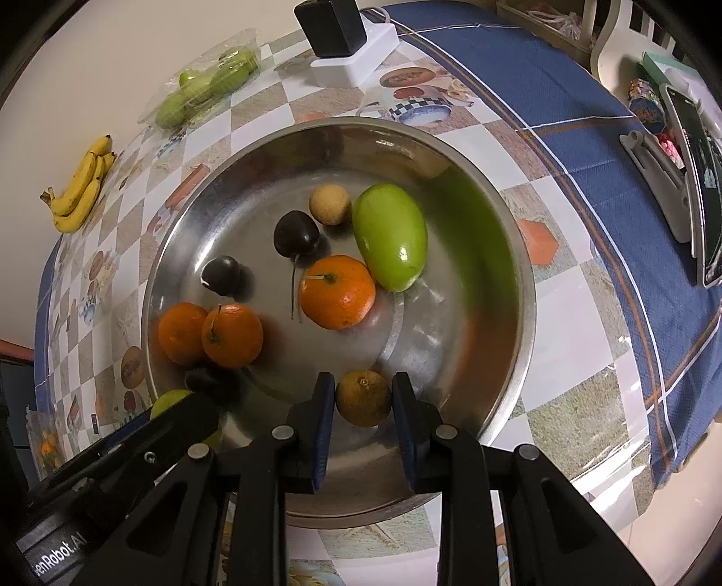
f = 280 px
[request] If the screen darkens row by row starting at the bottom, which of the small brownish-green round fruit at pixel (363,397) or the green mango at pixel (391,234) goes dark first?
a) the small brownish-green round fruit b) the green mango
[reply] a) the small brownish-green round fruit
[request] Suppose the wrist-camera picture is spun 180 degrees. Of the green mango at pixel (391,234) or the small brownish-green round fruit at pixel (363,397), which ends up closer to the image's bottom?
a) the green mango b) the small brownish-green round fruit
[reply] a) the green mango
